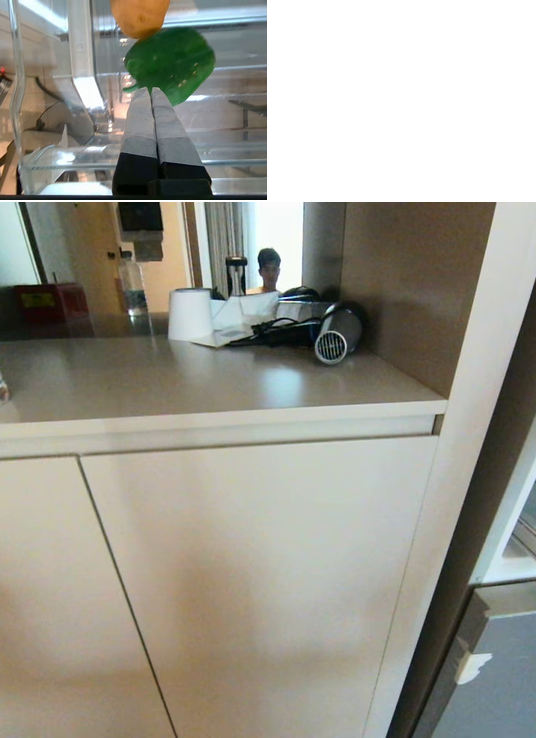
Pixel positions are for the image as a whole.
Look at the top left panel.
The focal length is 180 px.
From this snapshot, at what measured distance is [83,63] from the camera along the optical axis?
0.191 metres

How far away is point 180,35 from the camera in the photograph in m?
0.185

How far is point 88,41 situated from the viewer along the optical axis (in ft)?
0.617

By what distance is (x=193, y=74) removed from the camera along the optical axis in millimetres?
181

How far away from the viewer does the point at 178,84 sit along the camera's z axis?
0.598 ft

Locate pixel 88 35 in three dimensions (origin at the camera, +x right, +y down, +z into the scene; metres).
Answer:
(-0.046, -0.067, 0.186)

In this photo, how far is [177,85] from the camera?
18.2 centimetres

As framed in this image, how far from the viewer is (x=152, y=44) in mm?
189

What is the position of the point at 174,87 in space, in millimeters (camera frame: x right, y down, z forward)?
(42, -13, 183)

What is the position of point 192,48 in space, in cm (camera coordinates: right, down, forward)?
(6.0, -5.2, 18.3)

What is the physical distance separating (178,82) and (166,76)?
13 millimetres

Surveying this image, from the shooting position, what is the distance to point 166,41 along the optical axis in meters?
0.186

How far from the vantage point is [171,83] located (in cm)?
18.4
